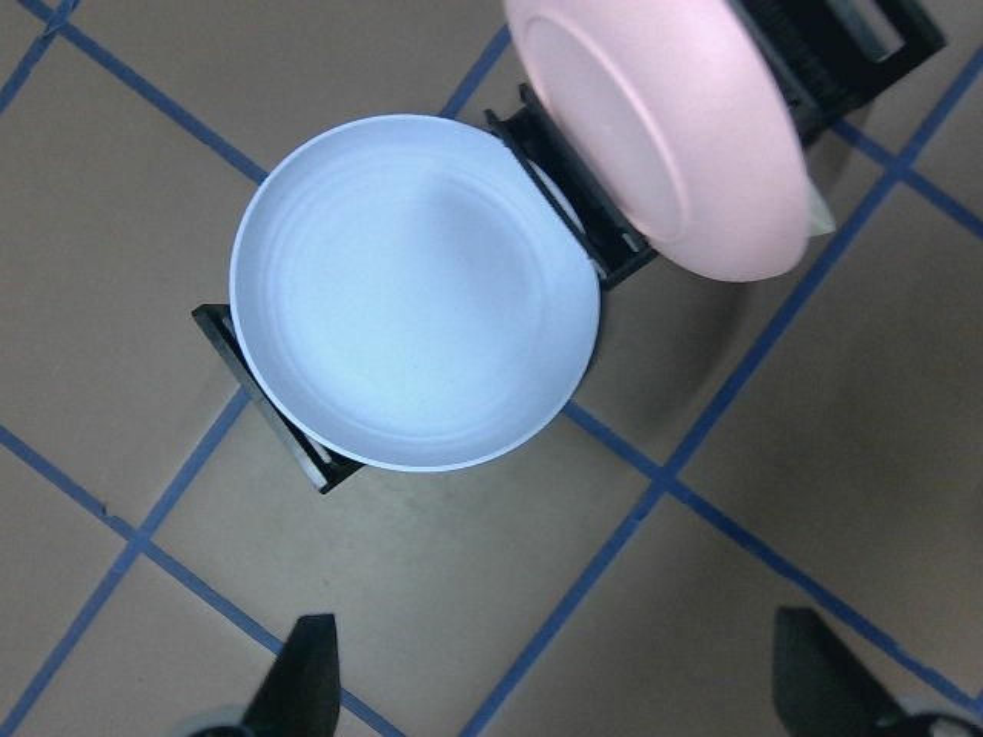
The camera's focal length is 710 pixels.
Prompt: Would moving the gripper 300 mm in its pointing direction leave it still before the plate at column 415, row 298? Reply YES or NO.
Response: NO.

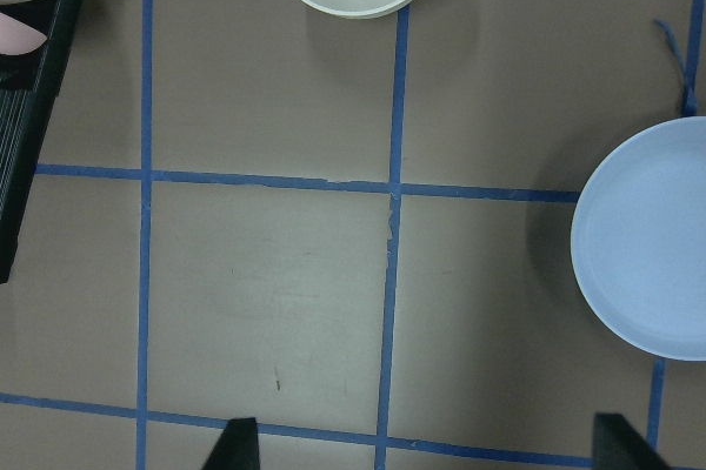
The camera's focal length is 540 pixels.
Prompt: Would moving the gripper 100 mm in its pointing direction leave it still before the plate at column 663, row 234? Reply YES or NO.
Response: YES.

